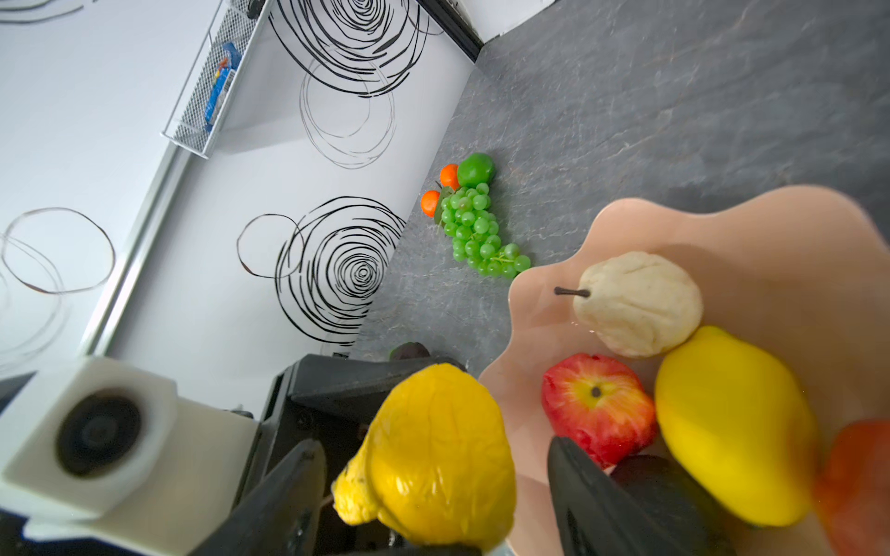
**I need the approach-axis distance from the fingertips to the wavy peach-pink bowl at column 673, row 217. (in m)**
0.141 metres

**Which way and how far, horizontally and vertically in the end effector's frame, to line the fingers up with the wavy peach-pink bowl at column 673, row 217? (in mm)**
164 millimetres right, 26 millimetres up

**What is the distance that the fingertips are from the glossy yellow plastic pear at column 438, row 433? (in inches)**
0.4 inches

